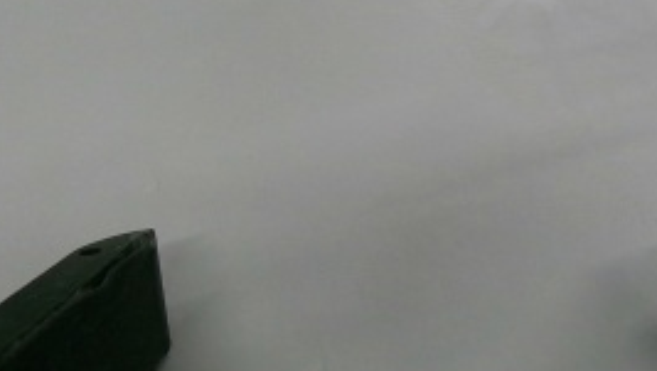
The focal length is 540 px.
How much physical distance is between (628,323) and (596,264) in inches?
0.50

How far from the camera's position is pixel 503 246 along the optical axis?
0.11m

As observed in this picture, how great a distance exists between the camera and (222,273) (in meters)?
0.11

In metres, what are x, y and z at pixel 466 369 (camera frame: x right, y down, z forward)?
(0.025, 0.034, 0.094)

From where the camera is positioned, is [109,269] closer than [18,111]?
Yes

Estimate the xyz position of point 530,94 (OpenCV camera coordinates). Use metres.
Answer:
(0.048, -0.022, 0.125)

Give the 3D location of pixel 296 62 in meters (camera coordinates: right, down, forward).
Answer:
(-0.008, -0.030, 0.136)

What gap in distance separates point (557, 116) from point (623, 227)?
0.03 m

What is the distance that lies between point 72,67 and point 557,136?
11.9 cm

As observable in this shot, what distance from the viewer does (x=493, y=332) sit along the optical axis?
0.10 metres

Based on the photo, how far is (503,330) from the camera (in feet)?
0.32

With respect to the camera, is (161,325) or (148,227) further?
(148,227)

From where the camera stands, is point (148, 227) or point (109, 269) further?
point (148, 227)

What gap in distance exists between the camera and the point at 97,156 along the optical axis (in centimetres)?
12.6

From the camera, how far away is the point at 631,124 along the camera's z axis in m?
0.12

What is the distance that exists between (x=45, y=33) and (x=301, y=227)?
90 millimetres

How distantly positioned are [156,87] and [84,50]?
2.4 cm

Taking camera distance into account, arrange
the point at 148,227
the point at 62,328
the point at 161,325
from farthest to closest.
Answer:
the point at 148,227, the point at 161,325, the point at 62,328

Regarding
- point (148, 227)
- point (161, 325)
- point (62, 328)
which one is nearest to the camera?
point (62, 328)

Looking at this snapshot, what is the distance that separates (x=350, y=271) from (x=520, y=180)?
42 mm

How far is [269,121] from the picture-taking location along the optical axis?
0.416ft

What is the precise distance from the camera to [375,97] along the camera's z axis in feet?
0.42

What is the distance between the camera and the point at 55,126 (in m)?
0.13
